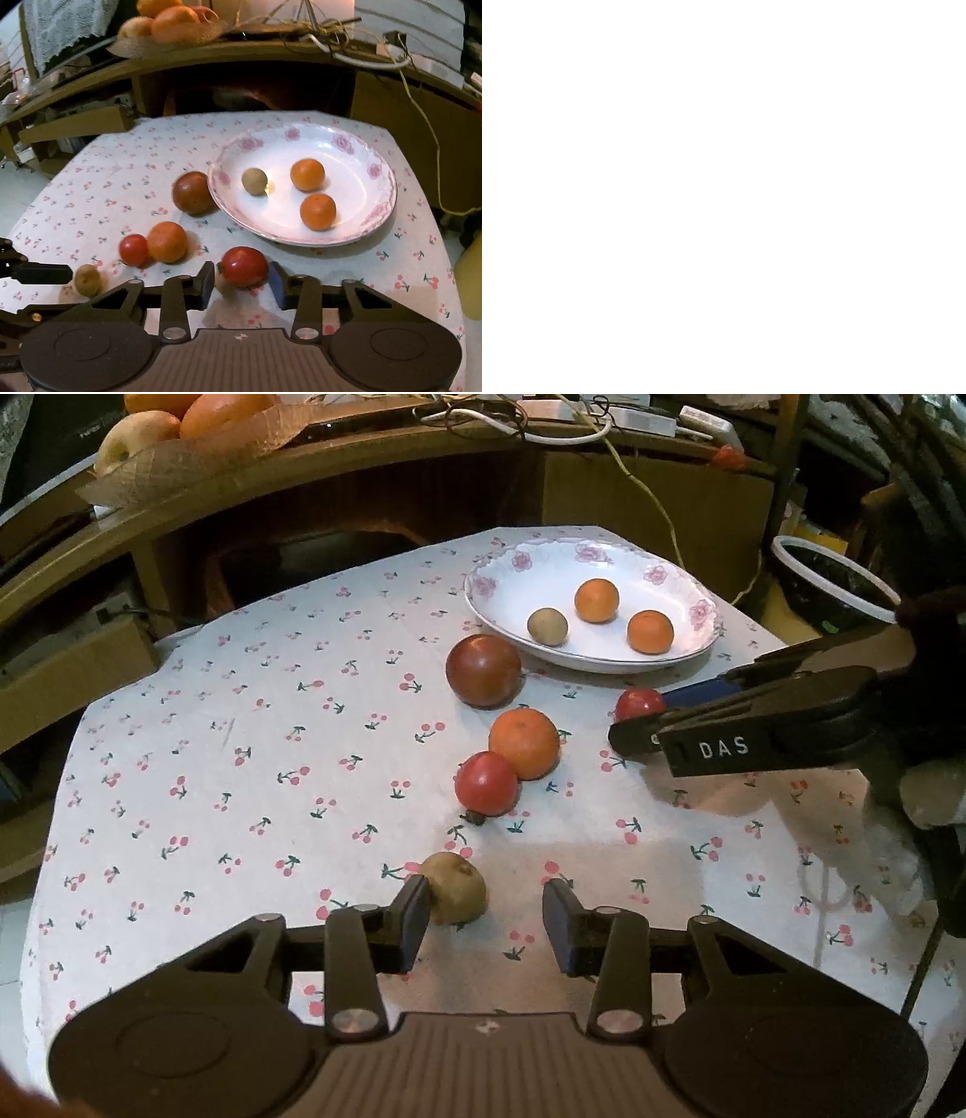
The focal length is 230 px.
camera depth of the point at (419, 256)	5.9 in
d_depth(the point at (55, 259), the glossy red tomato at (245, 266))	2.1 in
depth difference (the point at (206, 165) farther than the point at (218, 287))	4.6 in
the point at (142, 189) depth (from camera)	10.1 in
the point at (322, 181) behind the point at (371, 223) (depth)	2.0 in
the point at (55, 259) ↔ the glossy red tomato at (245, 266) distance	8.8 in
